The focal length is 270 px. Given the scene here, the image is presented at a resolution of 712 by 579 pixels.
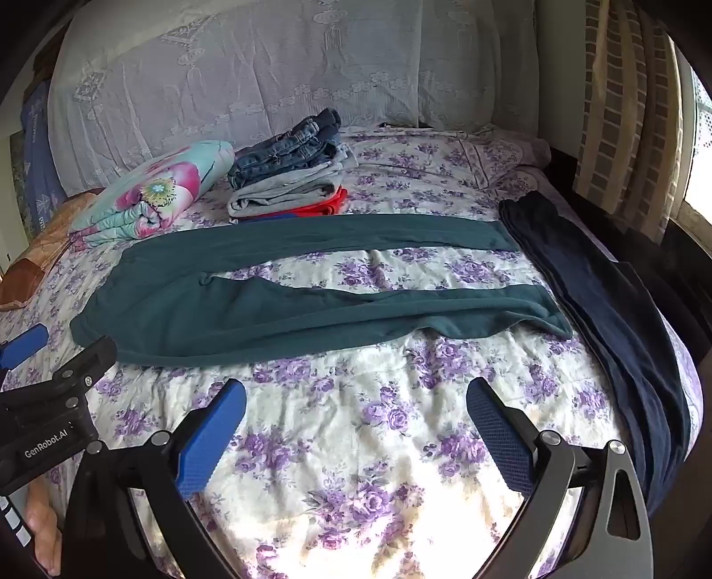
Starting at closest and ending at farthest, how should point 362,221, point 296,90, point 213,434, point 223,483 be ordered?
point 213,434 < point 223,483 < point 362,221 < point 296,90

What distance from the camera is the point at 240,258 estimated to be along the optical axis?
37.4 cm

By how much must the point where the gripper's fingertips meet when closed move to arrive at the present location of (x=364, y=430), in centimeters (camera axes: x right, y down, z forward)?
(0.4, 6.3, 6.9)

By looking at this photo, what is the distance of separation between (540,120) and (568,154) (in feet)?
0.545

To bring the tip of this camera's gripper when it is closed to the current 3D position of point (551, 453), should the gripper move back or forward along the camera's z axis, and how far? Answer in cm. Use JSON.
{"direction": "back", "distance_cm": 7.5}

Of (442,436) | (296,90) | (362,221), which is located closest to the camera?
(442,436)

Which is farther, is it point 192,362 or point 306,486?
point 192,362

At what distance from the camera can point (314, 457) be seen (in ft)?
0.594

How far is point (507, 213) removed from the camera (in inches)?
20.64

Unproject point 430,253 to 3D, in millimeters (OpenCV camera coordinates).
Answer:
(110, -76, 402)

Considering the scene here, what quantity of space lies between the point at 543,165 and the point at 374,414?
0.844m

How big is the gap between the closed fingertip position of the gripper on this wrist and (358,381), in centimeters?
11.2

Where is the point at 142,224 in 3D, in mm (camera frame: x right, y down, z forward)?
(-470, -173, 442)

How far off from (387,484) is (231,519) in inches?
4.66

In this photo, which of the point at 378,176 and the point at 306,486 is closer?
the point at 306,486

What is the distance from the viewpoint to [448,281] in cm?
35.2

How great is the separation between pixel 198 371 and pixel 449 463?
251 millimetres

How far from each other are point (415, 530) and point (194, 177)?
0.765 m

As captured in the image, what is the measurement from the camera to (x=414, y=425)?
8.17 inches

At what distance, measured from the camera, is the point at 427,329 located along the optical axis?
0.290 m

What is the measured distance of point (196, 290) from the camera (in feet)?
1.118

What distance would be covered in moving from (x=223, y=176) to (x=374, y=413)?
805 millimetres

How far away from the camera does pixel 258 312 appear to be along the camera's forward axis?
0.987ft

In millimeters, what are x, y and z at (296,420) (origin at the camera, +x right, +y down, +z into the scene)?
(-50, 95, 206)

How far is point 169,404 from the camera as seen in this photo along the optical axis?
0.206 m

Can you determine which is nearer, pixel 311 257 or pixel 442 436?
pixel 442 436

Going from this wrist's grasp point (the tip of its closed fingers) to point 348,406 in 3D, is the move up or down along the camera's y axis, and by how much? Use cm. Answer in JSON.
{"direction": "down", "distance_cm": 4.9}
